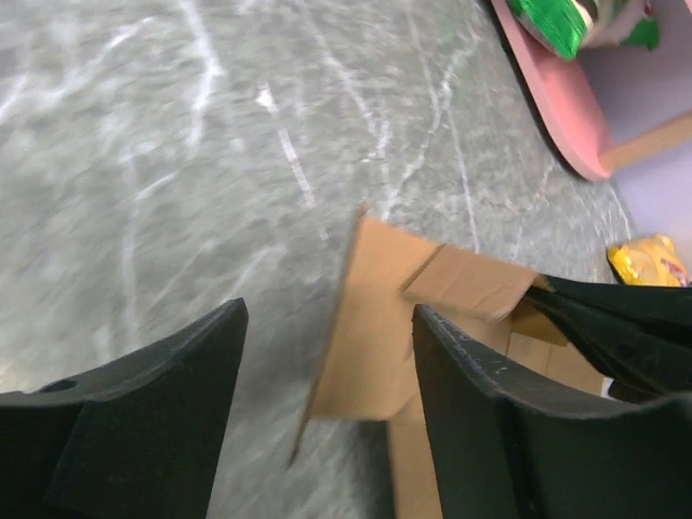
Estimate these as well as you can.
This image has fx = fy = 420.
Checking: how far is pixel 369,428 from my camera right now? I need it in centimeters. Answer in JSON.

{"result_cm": 26.7}

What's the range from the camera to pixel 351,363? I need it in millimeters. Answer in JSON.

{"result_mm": 191}

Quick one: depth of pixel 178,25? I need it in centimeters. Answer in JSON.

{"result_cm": 27.5}

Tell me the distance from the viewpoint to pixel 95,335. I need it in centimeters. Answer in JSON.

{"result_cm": 19.6}

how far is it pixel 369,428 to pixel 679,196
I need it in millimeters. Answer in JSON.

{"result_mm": 670}

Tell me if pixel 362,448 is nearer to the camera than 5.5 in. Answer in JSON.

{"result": false}

